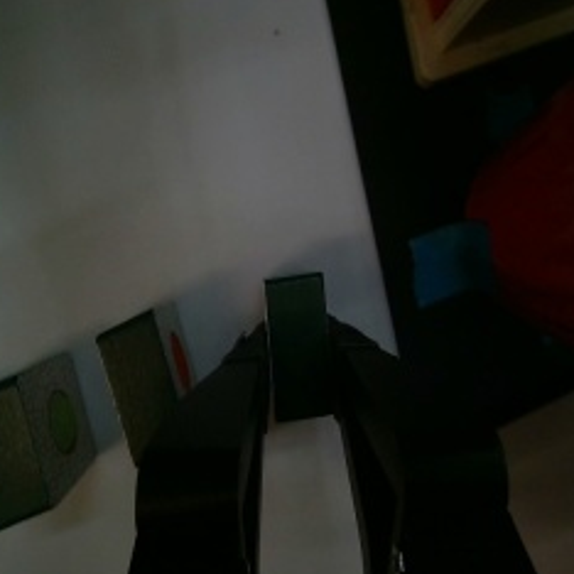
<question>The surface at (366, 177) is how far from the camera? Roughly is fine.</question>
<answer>Approximately 17cm.</answer>
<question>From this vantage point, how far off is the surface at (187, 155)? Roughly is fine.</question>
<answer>Close to 16cm.</answer>
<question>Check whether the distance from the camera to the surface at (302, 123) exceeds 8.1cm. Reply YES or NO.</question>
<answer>YES</answer>
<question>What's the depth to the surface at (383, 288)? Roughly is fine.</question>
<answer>17cm, roughly.</answer>
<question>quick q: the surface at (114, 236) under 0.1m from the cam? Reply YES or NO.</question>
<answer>NO</answer>
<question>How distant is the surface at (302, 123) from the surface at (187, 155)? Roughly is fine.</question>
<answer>5cm or so.</answer>
